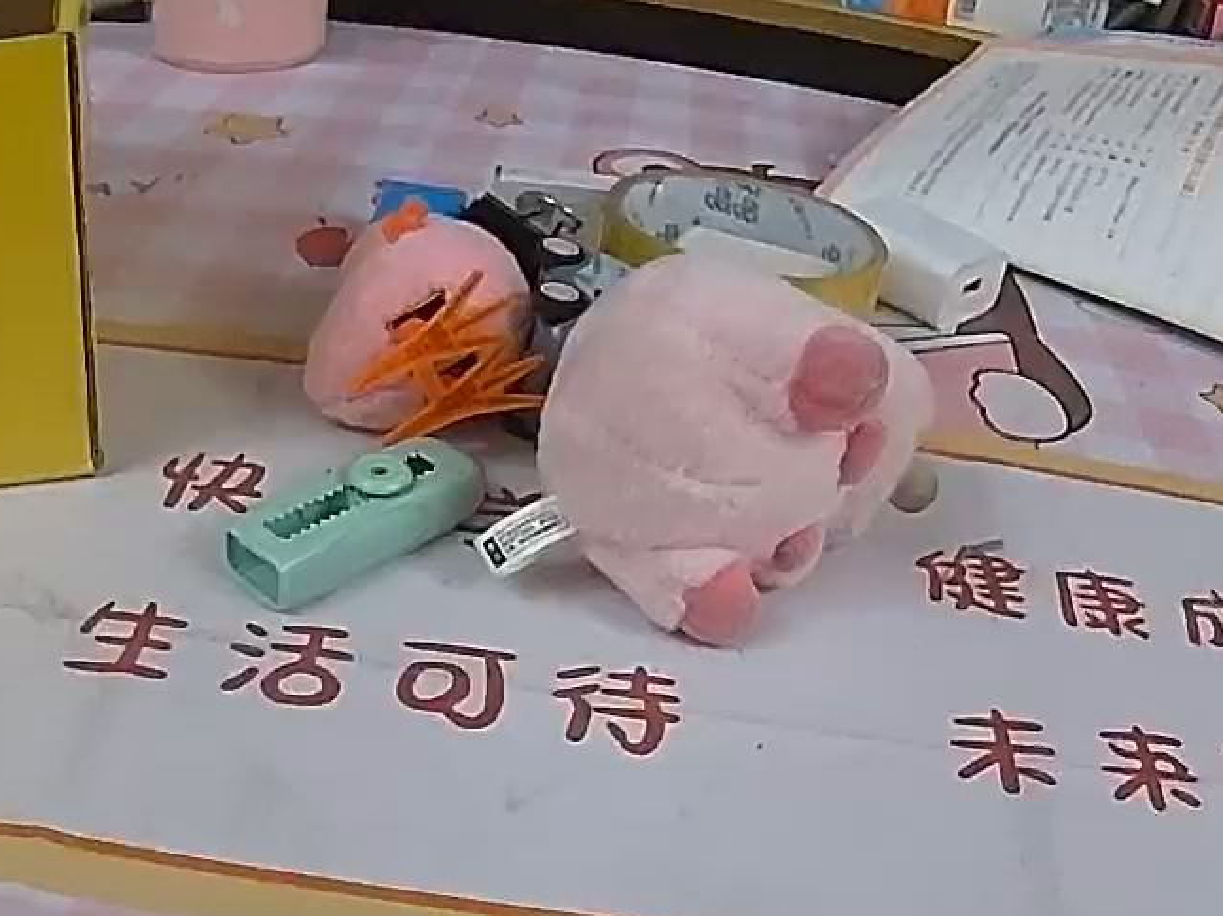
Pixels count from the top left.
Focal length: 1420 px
<question>If a card slides sideways across the lens and the mint-green plastic gadget is still visible after the pink plush paw is hidden, which side did the card come from, right or left? Answer in JSON.</question>
<answer>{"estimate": "right"}</answer>
<question>Wiping the photo from its right edge toward its left edge, which gets reached sooner, the pink plush paw or the open workbook? Answer in JSON.</question>
<answer>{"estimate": "the open workbook"}</answer>
<question>Looking from the bottom of the picture upward, is the open workbook seen earlier than the mint-green plastic gadget? Answer in JSON.</question>
<answer>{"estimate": "no"}</answer>
<question>If someone wrongly assumed the mint-green plastic gadget and the open workbook were equally far from the camera, would they underestimate or overestimate how big the open workbook is compared with the mint-green plastic gadget? Answer in JSON.</question>
<answer>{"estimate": "underestimate"}</answer>
<question>If the camera were pointing due south, would the mint-green plastic gadget be west or east of the open workbook? Answer in JSON.</question>
<answer>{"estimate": "east"}</answer>
<question>Would an on-camera flash light the pink plush paw more strongly than the open workbook? Answer in JSON.</question>
<answer>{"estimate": "yes"}</answer>
